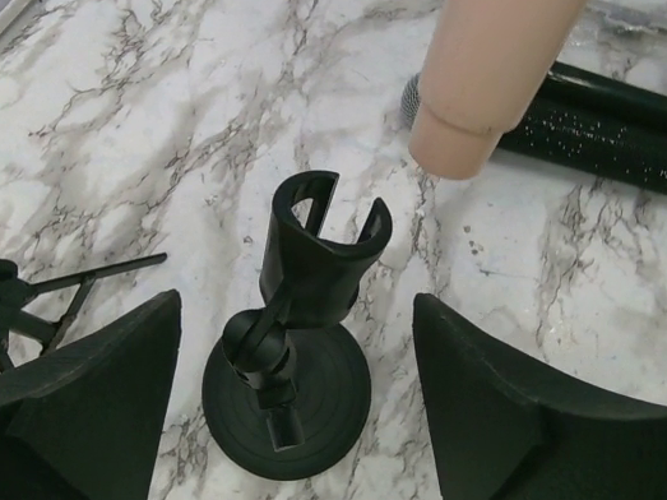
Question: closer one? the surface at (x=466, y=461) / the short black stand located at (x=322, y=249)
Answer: The surface at (x=466, y=461)

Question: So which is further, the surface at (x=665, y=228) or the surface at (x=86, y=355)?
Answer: The surface at (x=665, y=228)

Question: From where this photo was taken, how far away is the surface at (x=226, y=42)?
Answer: 43.8 cm

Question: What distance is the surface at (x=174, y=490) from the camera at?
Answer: 31.7 cm

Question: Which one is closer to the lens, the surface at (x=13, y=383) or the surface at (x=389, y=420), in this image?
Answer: The surface at (x=13, y=383)

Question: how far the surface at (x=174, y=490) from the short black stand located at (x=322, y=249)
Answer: 24.7 cm

